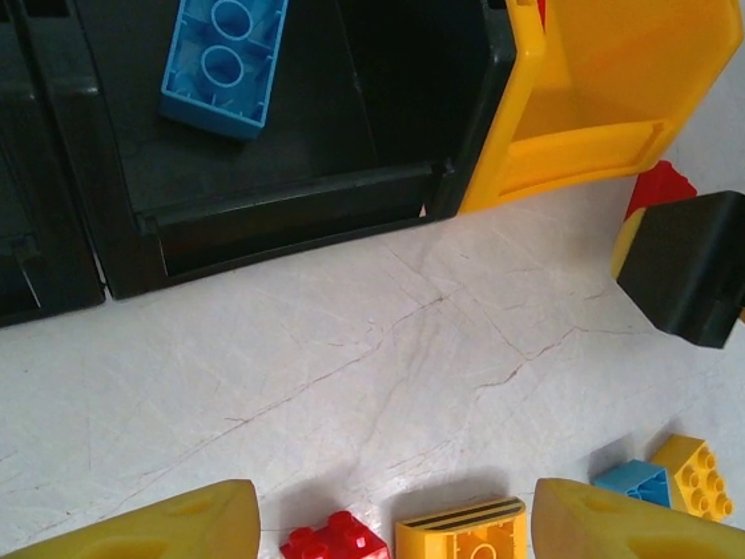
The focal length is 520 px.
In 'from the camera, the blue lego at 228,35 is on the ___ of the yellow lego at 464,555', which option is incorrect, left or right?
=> Right
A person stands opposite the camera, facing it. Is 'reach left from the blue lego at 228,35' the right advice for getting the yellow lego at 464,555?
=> Yes
